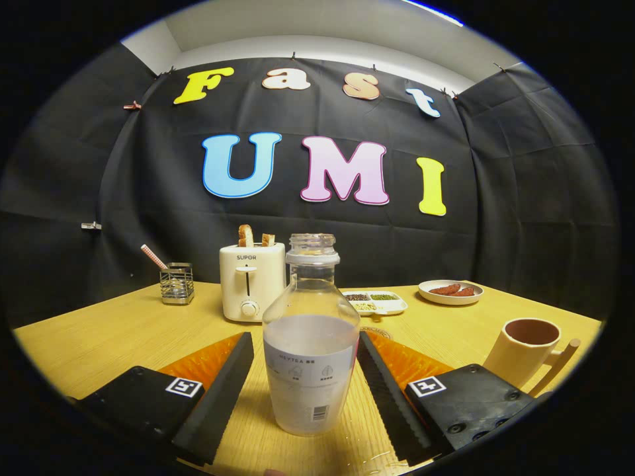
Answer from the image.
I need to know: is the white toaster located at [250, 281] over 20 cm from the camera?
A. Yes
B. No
A.
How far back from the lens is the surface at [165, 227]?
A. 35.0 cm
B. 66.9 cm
B.
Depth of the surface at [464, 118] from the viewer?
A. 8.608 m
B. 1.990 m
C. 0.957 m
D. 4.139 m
C.
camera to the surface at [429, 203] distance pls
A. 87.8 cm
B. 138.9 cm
A.
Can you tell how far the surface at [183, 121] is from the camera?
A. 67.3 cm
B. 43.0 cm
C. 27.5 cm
A.
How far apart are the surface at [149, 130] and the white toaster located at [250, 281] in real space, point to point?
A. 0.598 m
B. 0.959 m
B.
